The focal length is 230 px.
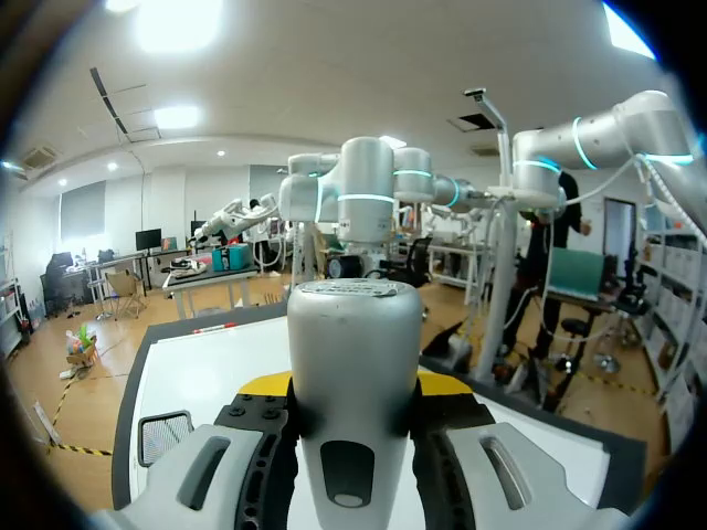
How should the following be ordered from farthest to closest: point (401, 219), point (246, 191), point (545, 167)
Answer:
point (401, 219), point (246, 191), point (545, 167)

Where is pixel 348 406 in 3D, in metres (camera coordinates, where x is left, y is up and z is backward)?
(0.004, -0.045, -0.069)

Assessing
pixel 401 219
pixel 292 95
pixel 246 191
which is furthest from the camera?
pixel 401 219

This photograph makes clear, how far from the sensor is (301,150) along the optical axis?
389.2 cm

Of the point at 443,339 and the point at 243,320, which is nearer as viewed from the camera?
the point at 243,320

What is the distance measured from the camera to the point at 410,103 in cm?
233.8

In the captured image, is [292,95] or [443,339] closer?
[443,339]

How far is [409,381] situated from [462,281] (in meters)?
3.703

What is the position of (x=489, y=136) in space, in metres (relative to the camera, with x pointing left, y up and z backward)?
(-2.143, 2.254, -2.917)

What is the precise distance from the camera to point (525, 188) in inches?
16.05

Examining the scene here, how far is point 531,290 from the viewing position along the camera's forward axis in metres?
1.044

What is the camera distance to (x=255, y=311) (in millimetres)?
758

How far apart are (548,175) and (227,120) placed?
143.54 inches

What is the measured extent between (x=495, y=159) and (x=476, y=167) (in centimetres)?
51.6

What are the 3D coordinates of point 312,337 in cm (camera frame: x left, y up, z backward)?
(1.5, -2.0, -7.1)

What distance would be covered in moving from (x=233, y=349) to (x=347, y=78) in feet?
8.578

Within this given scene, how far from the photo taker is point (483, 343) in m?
1.013

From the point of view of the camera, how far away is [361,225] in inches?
14.60

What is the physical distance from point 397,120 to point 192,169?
13.203ft

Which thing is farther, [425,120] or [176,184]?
[176,184]

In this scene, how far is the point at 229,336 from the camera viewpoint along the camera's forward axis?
1.874 ft

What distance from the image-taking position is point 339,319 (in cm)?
6.8

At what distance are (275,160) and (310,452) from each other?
528.3 centimetres
